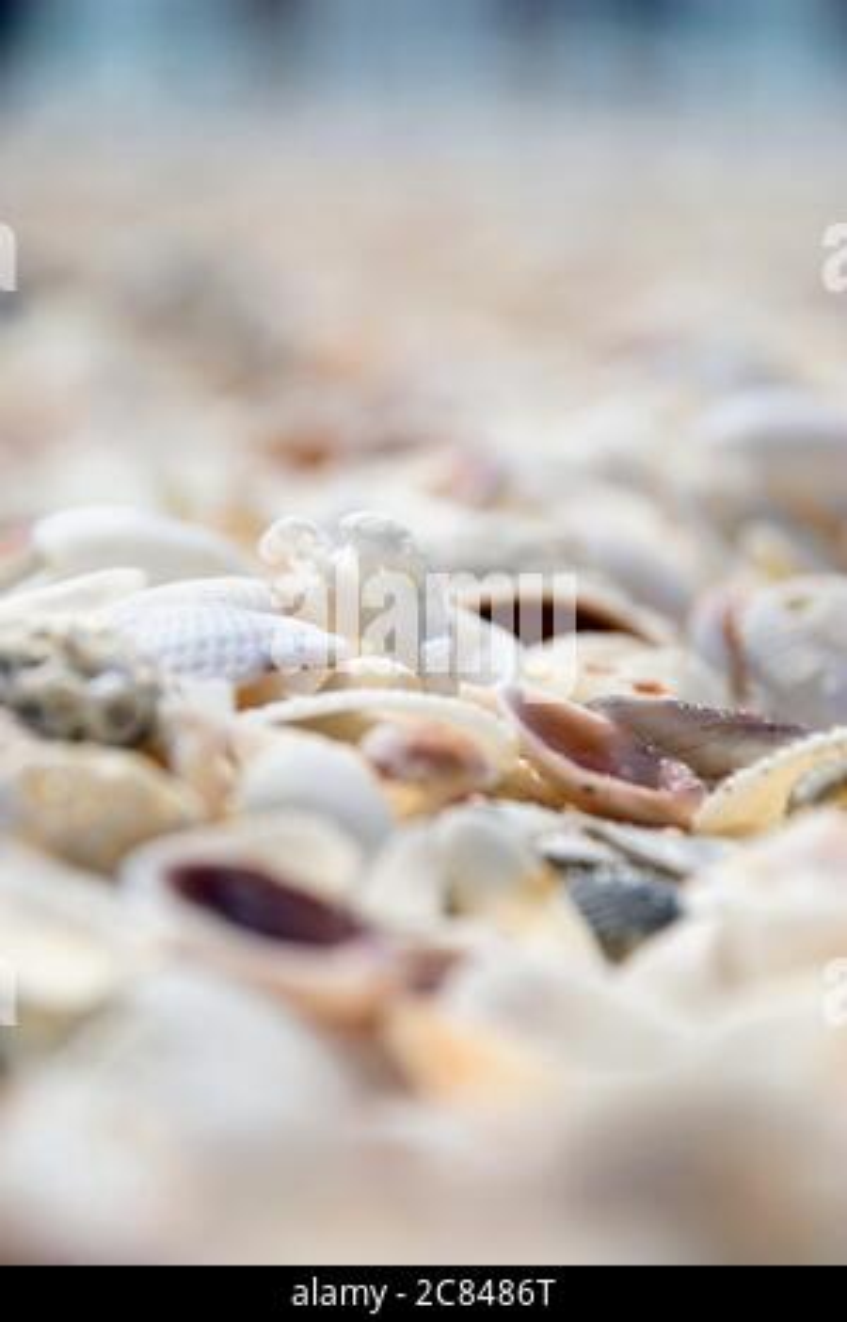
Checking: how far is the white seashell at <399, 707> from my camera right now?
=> 36.3 cm.
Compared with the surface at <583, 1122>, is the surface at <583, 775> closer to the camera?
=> Nope.
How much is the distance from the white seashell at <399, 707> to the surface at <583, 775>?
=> 2.4 cm.
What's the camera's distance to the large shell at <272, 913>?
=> 29.7 cm.
